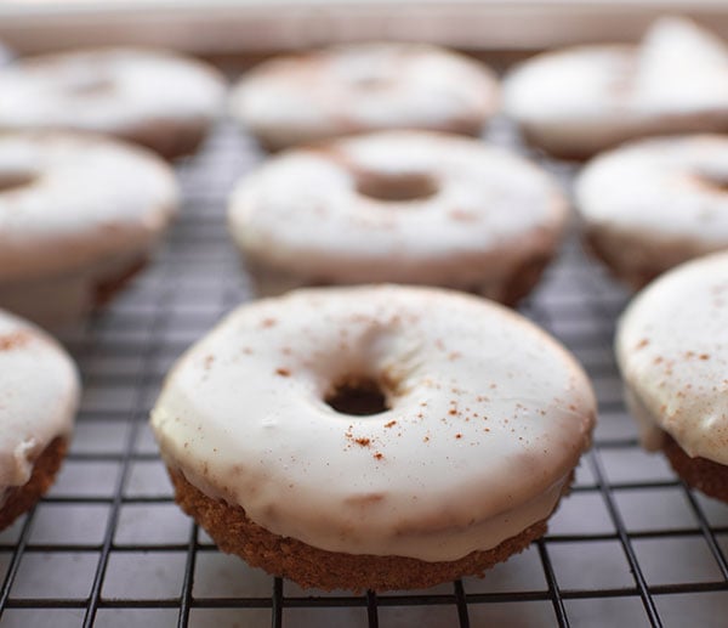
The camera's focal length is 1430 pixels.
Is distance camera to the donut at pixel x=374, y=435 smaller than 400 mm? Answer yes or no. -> Yes.
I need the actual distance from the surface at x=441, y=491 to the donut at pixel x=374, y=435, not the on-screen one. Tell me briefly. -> The distance is about 18 mm.
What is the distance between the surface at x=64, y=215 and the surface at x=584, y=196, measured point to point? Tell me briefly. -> Looks like 131 mm.
